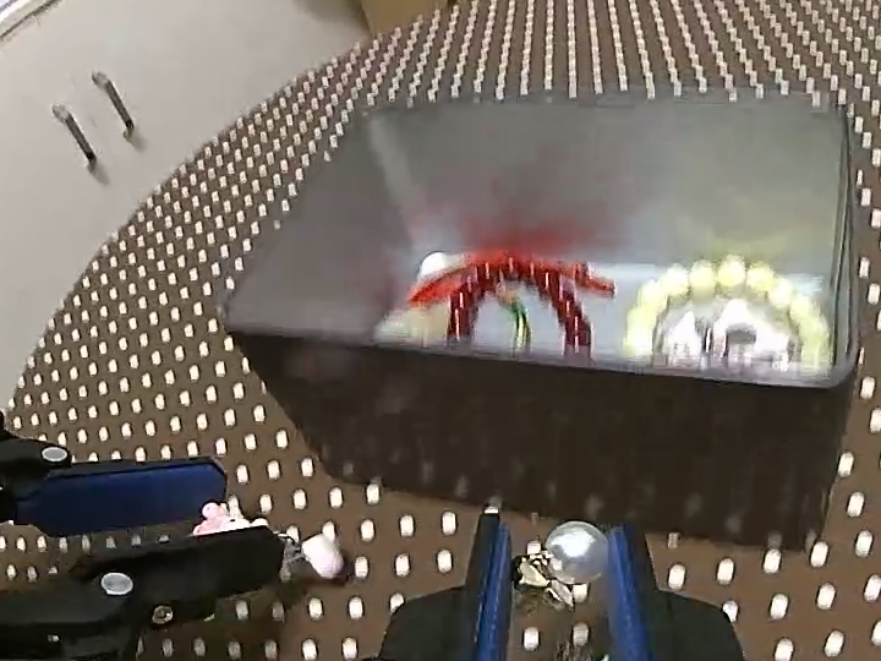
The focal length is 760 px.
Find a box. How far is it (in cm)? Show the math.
Position in the image: (620, 186)
Opposite edges: (539, 98), (539, 512)
Size in the image = 512 - 98 = 414 px
Actual size ~ 11.4 cm
Distance from the camera = focal length * actual size / size in the image = 760 * 11.4 / 414 = 20.9 cm
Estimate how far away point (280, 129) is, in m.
0.37
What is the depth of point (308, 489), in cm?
21.5
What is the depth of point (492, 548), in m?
0.10
